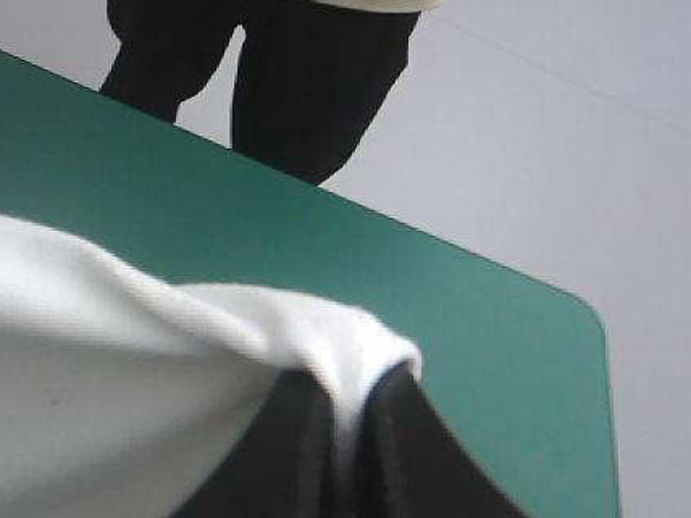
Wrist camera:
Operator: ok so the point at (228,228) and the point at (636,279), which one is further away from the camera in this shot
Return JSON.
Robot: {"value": "point at (636,279)"}
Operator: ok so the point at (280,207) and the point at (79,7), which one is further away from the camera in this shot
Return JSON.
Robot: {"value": "point at (79,7)"}
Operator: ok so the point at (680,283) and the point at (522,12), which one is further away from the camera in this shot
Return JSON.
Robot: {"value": "point at (522,12)"}
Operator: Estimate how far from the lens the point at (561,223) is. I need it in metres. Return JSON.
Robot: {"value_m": 1.97}
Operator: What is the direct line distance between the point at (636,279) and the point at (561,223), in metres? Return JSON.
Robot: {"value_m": 0.22}
